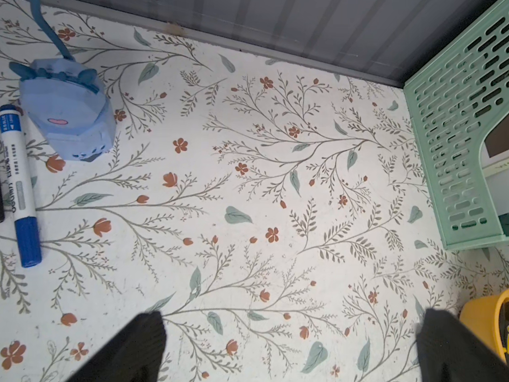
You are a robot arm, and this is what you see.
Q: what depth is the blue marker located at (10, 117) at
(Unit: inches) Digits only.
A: 11.1
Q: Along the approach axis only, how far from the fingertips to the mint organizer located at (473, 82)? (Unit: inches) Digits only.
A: 13.1
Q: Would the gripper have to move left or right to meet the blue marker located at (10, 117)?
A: left
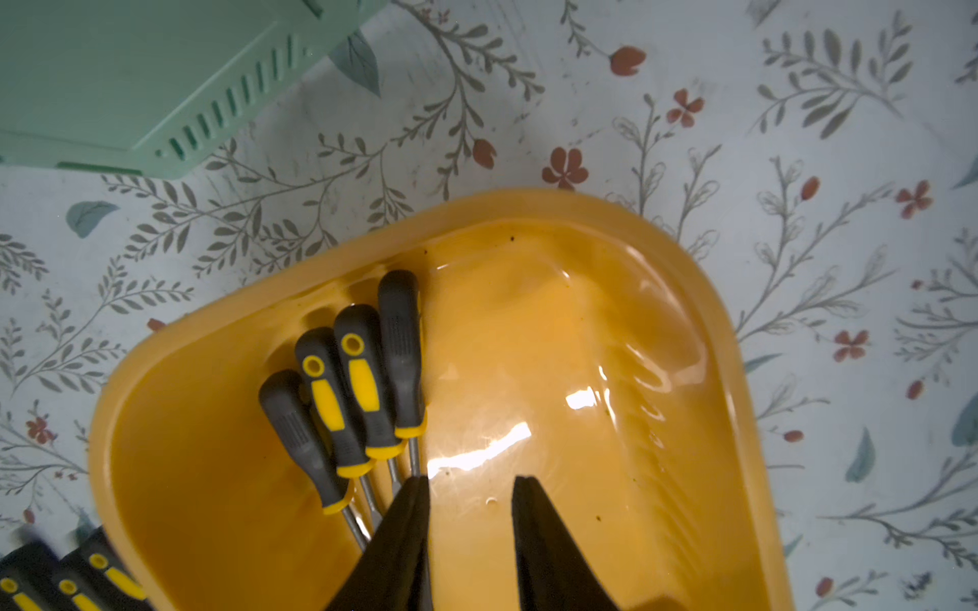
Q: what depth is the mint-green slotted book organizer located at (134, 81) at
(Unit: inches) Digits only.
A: 3.5
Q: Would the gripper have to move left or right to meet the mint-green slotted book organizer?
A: left
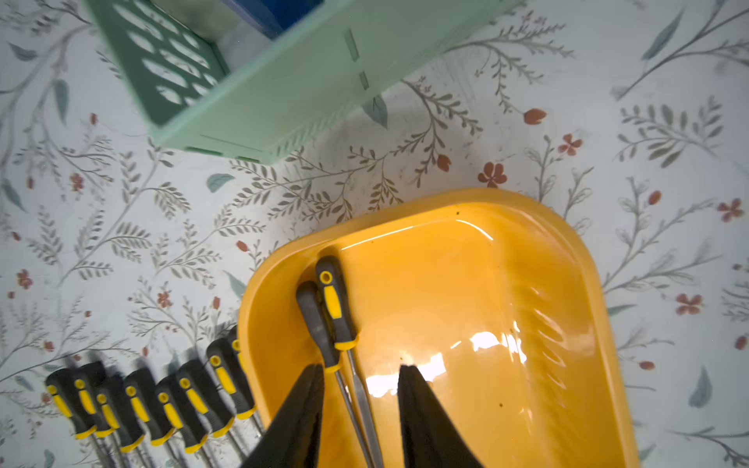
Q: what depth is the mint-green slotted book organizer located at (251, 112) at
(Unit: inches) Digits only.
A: 4.5
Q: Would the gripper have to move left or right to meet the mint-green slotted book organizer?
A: left
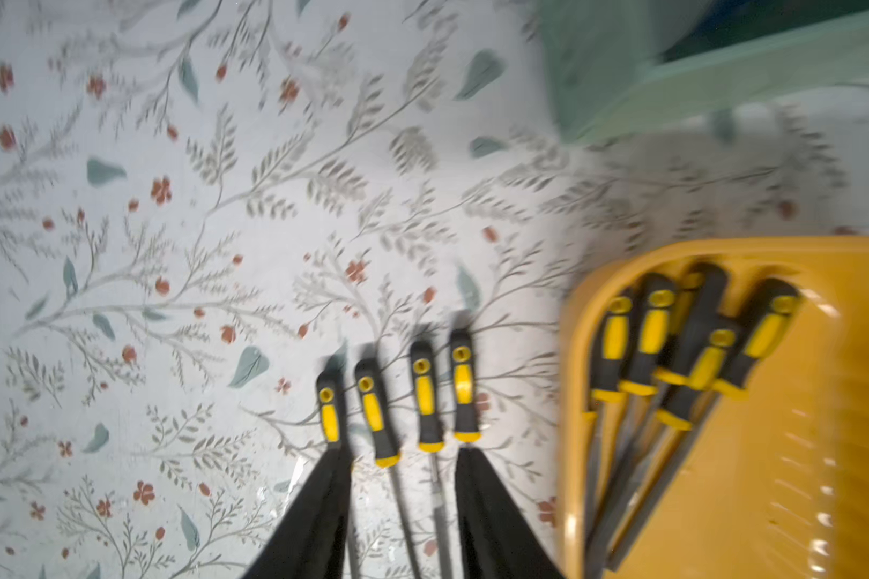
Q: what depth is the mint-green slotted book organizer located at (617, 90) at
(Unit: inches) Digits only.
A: 5.5
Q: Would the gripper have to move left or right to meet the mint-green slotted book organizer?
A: right
